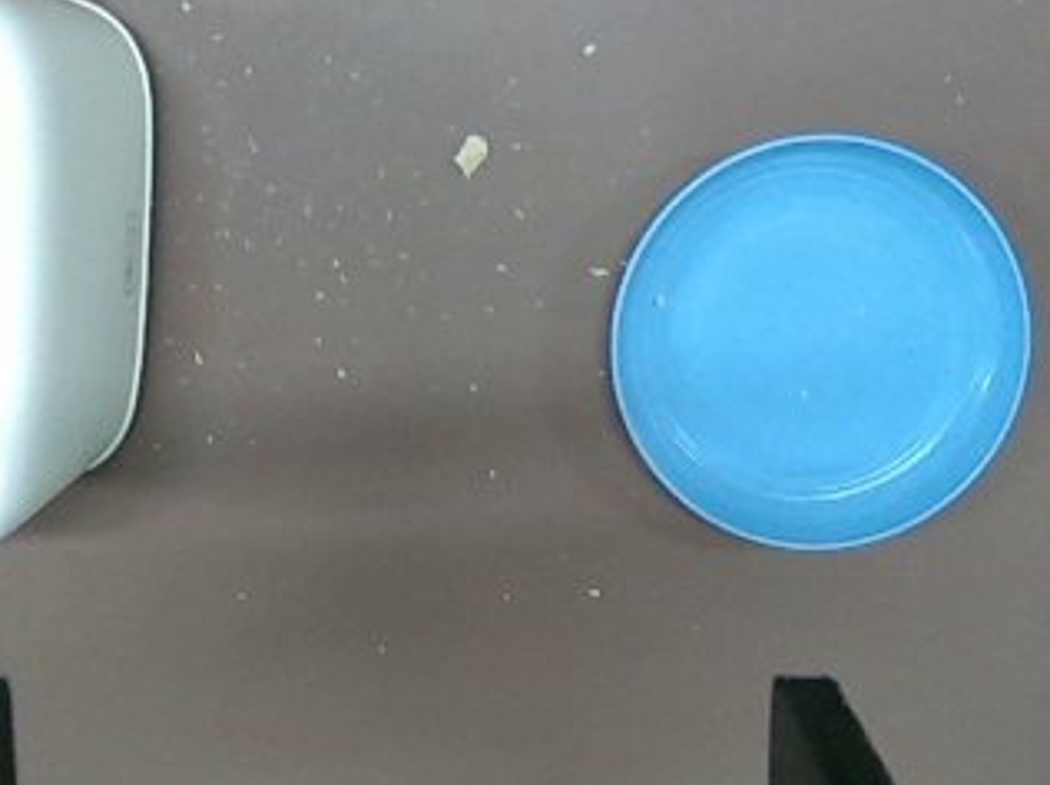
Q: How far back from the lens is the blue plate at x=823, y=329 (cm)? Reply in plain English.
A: From the lens, the blue plate at x=823, y=329 is about 62 centimeters away.
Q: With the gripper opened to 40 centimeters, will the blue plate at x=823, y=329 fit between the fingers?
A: Yes
